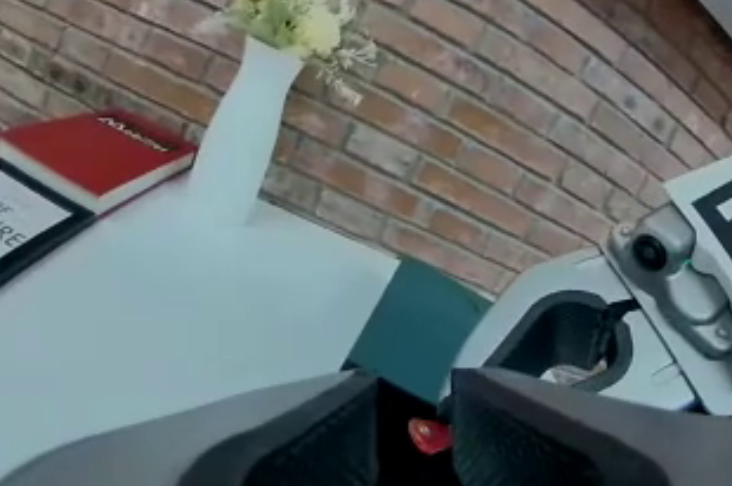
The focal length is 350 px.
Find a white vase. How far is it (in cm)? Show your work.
Position in the image: (237, 152)
Opposite edges: (210, 124), (272, 147)
Span in pixels = √((272 − 210)² + (147 − 124)²) = 66 px
Real span ≈ 8.3 cm
Distance = focal length × real span ÷ span in pixels = 350 × 8.3 ÷ 66 = 44.0 cm
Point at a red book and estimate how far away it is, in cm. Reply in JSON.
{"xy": [100, 159], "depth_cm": 35.4}
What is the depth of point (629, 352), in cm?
13.4
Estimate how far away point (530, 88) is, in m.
0.551
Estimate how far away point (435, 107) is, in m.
0.549
